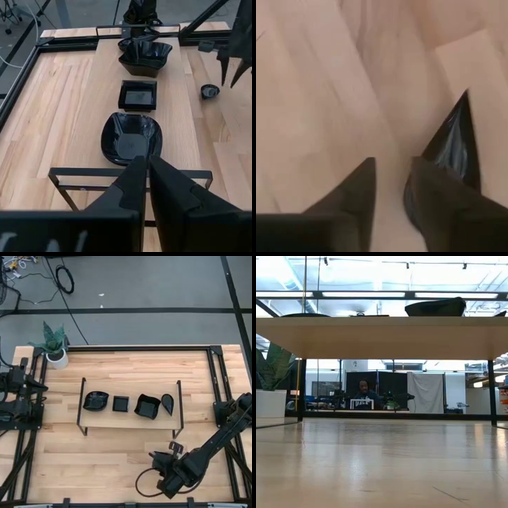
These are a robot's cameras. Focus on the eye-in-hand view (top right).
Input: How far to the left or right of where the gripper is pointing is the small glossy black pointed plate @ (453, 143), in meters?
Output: right: 0.039
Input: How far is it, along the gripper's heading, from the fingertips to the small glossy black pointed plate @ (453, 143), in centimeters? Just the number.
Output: 3.3
